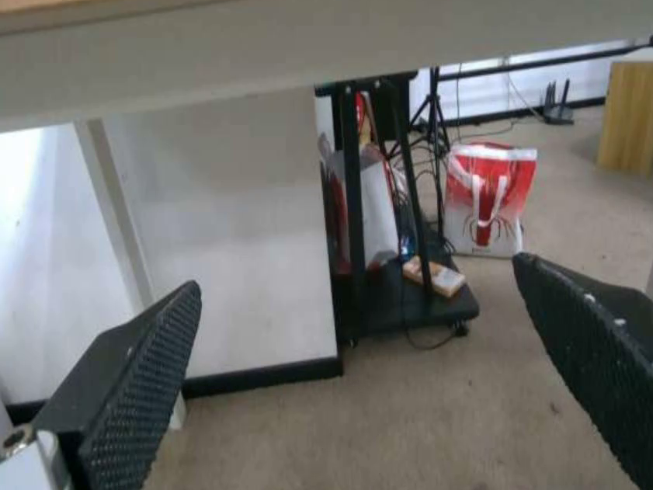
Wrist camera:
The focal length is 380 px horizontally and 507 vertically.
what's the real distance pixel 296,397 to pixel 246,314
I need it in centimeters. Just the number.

20.7

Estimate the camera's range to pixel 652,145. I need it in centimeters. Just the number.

176.6

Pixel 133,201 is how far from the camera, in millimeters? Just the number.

835

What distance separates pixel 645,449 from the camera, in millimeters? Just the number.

72

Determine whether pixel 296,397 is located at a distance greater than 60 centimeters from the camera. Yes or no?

Yes.

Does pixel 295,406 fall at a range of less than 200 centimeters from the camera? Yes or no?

Yes.

